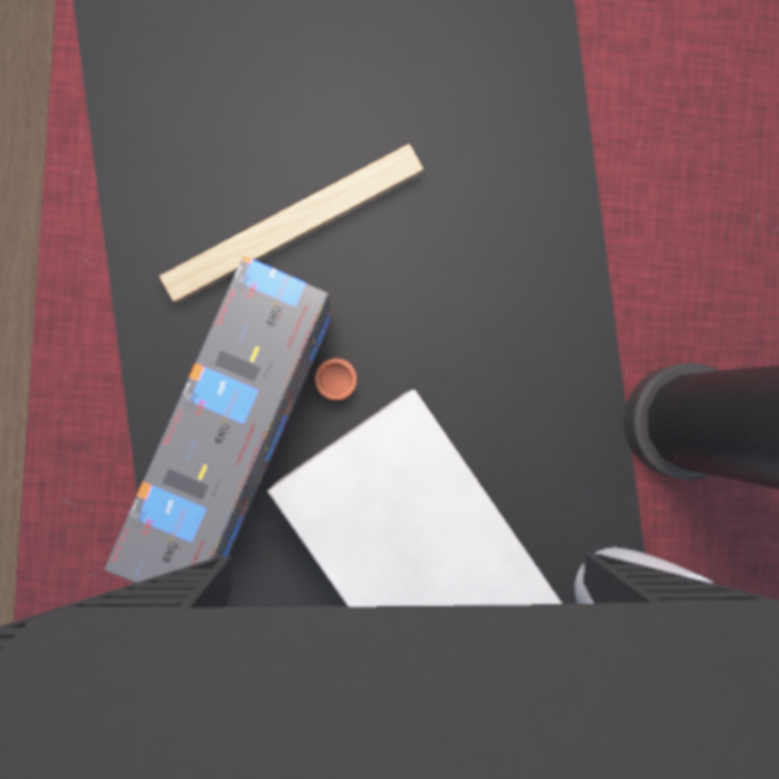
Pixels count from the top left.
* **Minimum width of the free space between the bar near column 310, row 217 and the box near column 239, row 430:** 0.7 in
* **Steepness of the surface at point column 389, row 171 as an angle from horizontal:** 0 deg
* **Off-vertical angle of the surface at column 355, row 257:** 90 deg
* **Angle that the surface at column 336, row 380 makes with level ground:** 0 deg
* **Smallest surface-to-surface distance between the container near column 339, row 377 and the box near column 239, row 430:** 0.3 in
